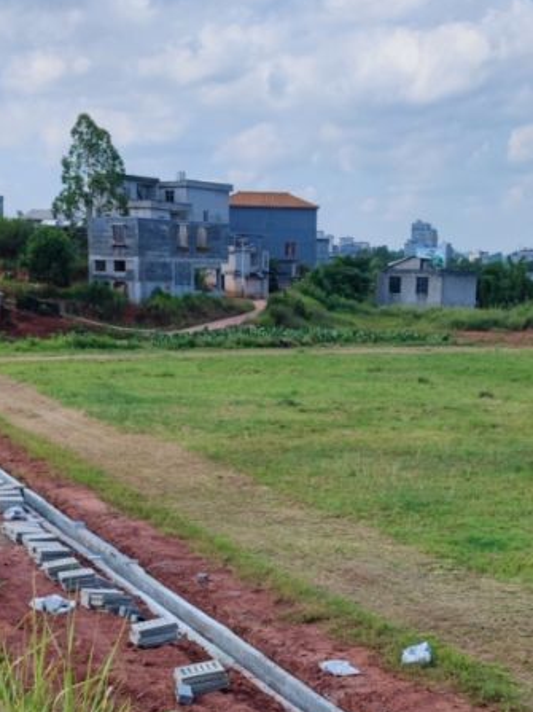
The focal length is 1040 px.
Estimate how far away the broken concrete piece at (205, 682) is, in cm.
592.2
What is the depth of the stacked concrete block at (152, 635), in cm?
673.4
